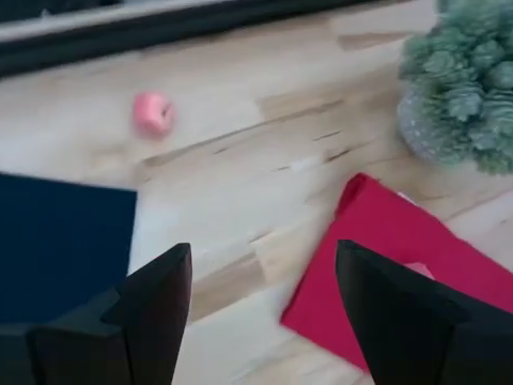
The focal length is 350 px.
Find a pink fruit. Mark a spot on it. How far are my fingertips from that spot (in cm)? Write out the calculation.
Where the fingertips would meet: at (262, 256), depth: about 11.0 cm
Pink fruit: at (153, 112), depth: about 26.2 cm
Ahead = object depth - fingertip depth = 26.2 - 11.0 = 15.2 cm
Right of the fingertips: about -6.8 cm
Down from the fingertips: about -8.2 cm
Distance = sqrt(ahead^2 + right^2 + down^2) = sqrt(15.2^2 + (-6.8)^2 + (-8.2)^2) = 18.6 cm
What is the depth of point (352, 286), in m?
0.093
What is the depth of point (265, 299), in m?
0.280
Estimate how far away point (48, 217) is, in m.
0.253
